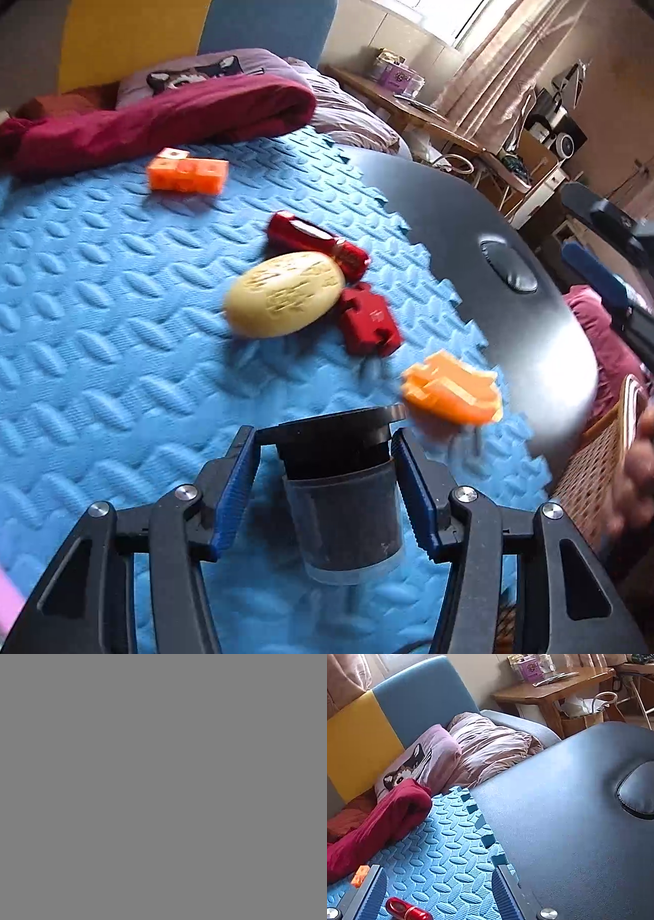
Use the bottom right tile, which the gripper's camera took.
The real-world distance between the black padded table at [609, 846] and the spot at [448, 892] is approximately 218 mm.
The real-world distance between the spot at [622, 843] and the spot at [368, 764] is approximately 969 mm.
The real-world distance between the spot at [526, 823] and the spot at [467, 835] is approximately 93 mm.
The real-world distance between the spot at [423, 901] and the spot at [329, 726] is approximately 968 mm.
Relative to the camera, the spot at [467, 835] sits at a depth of 344 mm.
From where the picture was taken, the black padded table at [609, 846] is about 259 mm away.
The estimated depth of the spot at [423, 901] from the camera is 256 mm.
